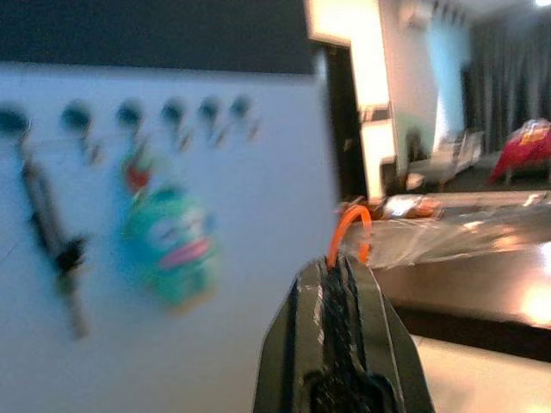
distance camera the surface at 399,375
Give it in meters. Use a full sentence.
Seen from the camera, the surface at 399,375 lies at a depth of 0.067 m.
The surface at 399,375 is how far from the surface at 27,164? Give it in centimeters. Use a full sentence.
The segment joining the surface at 27,164 and the surface at 399,375 has a length of 23.4 cm.
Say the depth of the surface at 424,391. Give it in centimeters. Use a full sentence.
From the viewpoint of this photo, the surface at 424,391 is 6.6 cm away.
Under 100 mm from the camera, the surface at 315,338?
Yes.
